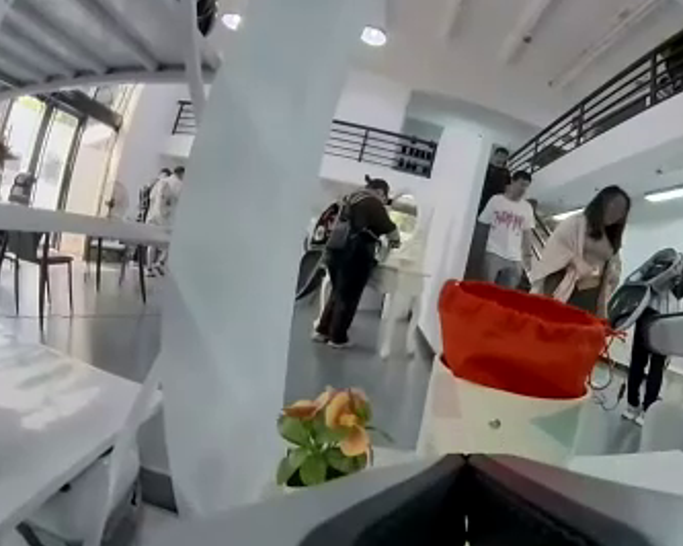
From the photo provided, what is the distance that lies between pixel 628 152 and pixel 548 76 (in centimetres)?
388.9

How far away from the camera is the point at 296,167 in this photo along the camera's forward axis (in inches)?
26.65

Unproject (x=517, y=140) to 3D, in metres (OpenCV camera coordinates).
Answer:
(3.364, -2.841, 5.398)

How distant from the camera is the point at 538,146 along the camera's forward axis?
4395mm

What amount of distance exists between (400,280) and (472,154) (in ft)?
4.461

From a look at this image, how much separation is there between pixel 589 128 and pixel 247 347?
446.7 centimetres

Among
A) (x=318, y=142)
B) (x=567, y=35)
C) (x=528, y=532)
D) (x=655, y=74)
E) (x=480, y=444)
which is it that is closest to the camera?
(x=528, y=532)

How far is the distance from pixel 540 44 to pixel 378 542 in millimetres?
6562

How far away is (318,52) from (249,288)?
49.3 cm

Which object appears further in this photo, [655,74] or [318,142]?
[655,74]

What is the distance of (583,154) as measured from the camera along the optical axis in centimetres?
288.1

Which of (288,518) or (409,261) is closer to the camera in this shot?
(288,518)

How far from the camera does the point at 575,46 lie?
3631 mm

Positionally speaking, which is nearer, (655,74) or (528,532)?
(528,532)

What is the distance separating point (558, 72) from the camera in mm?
4384

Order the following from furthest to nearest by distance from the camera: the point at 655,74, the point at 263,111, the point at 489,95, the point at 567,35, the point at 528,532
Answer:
the point at 489,95 → the point at 567,35 → the point at 655,74 → the point at 263,111 → the point at 528,532

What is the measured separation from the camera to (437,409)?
267mm

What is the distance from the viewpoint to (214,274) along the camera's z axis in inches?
25.28

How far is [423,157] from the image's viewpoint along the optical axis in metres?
6.023

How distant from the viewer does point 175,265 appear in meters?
0.646

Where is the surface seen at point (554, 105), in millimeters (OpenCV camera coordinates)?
(3912, -3547, 4829)

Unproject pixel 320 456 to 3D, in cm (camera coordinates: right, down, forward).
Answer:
(-2.7, 15.9, 25.6)

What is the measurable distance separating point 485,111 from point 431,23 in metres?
2.031
